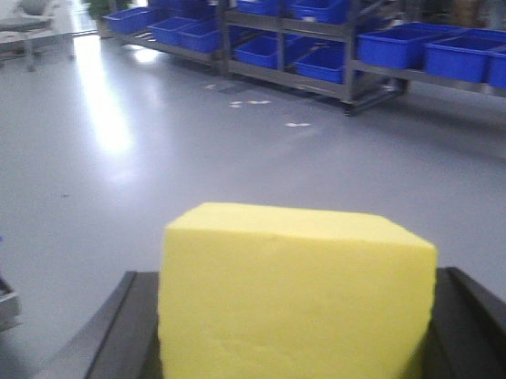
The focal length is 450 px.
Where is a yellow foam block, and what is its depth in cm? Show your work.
Pixel: (294, 312)
Edges: (158, 307), (432, 307)
Span in pixels = 432 - 158 = 274 px
Physical span ≈ 5.5 cm
Distance from the camera = focal length * physical span / span in pixels = 450 * 5.5 / 274 = 9.0 cm
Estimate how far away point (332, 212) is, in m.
0.111
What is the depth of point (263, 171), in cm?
227.7
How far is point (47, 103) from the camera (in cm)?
321.8
